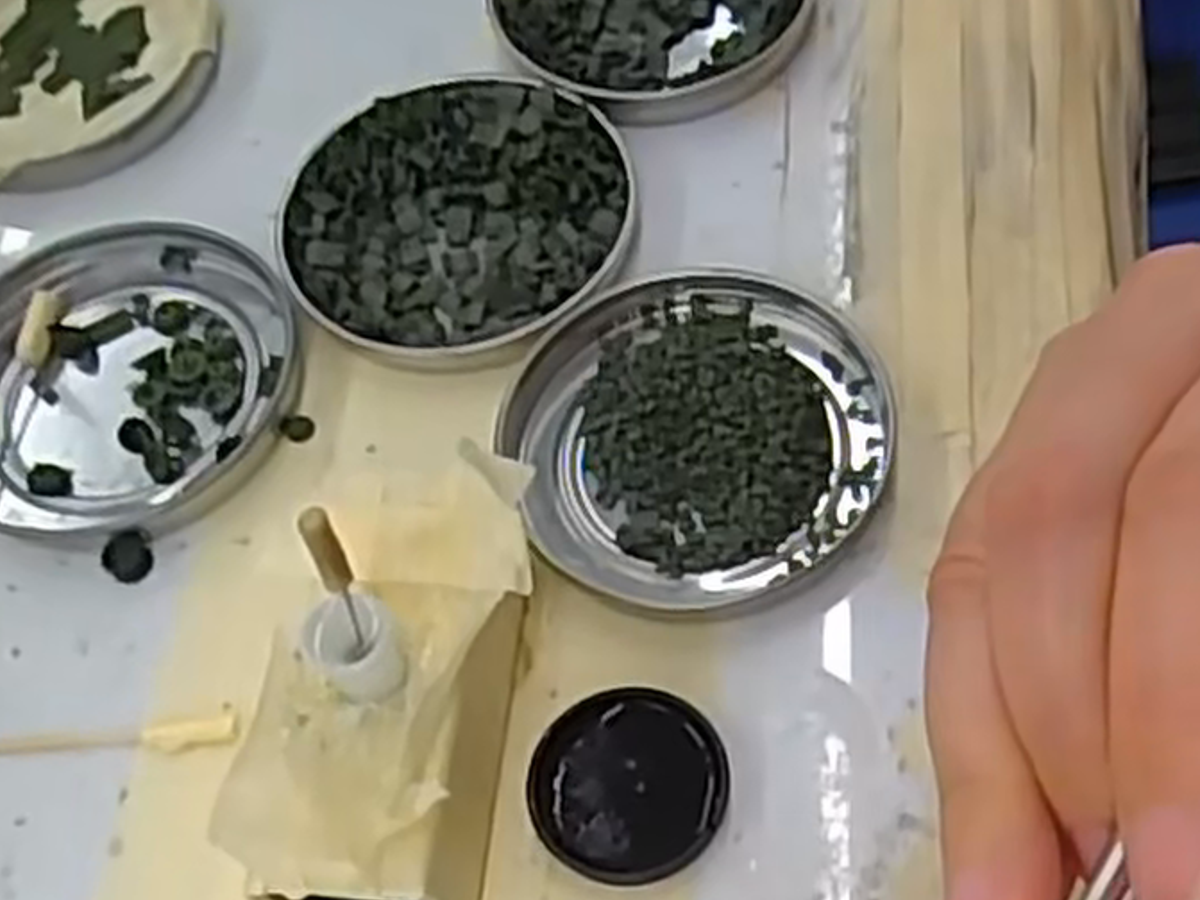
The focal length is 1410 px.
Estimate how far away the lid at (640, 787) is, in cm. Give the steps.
Edges: (525, 787), (731, 787)
Physical size ≈ 3.8 cm
Apparent size = 731 − 525 = 206 px
Distance from the camera = focal length × physical size ÷ apparent size = 1410 × 3.8 ÷ 206 = 26.0 cm
